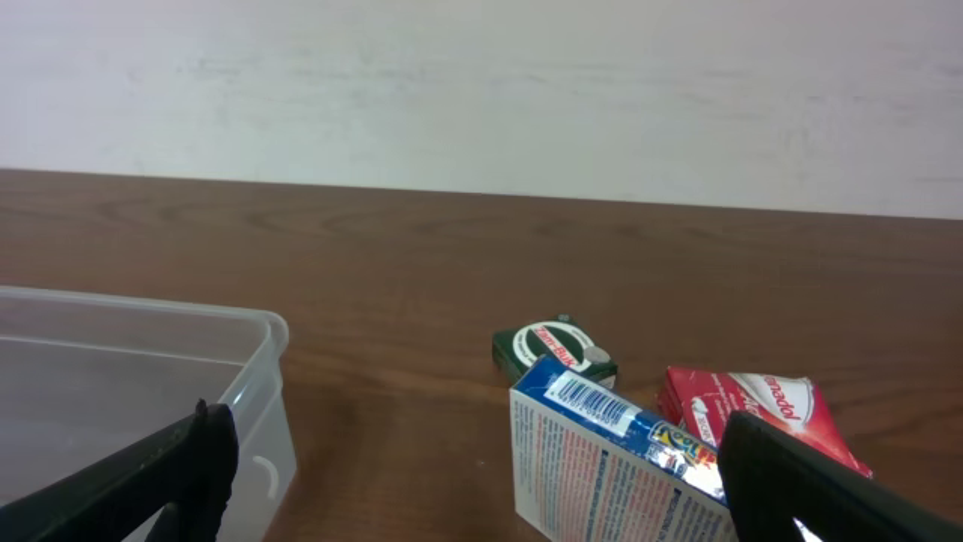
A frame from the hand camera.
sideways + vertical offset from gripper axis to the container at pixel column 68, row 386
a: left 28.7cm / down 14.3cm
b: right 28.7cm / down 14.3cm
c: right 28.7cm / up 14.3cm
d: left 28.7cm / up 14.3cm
a
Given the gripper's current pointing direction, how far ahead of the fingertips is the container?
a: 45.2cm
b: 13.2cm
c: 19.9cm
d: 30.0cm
c
